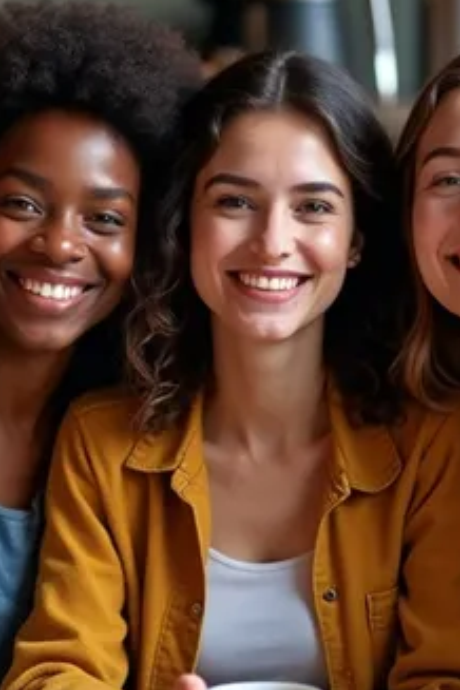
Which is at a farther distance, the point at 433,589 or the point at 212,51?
the point at 212,51

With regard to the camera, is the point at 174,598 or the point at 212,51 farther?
the point at 212,51

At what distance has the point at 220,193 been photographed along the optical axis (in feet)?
6.48

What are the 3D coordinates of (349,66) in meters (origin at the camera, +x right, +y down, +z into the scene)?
(0.24, -0.56, 4.07)

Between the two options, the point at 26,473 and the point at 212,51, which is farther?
the point at 212,51

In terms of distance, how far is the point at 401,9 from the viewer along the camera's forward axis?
164 inches

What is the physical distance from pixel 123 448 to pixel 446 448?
31 cm

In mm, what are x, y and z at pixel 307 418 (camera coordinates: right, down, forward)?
(76, 73, 2012)

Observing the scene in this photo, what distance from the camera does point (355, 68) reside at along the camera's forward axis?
13.5 feet

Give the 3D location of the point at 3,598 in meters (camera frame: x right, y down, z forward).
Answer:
(-0.22, 0.24, 2.00)

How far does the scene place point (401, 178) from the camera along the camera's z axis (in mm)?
2051

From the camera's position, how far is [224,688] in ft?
5.03

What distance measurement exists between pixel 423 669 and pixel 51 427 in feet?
1.62

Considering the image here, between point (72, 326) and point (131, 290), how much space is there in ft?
0.23

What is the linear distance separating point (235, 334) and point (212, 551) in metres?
0.22

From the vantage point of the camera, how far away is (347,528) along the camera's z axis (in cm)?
191

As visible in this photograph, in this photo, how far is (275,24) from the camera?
3.95m

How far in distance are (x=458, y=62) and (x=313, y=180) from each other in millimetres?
197

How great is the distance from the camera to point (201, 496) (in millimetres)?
1924

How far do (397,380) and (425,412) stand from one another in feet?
0.17

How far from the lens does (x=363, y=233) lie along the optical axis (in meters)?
2.05
